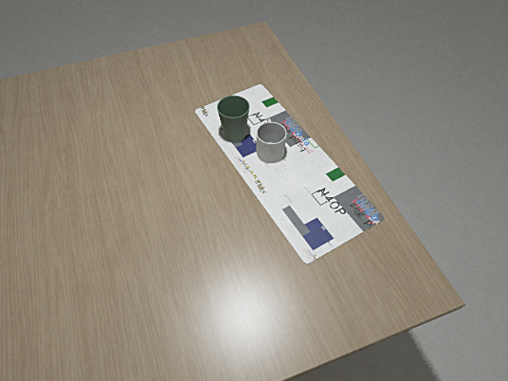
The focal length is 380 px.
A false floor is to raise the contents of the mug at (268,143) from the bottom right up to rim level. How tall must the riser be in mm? 80 mm
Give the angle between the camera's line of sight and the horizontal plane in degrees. 55 deg
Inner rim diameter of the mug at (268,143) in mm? 77 mm
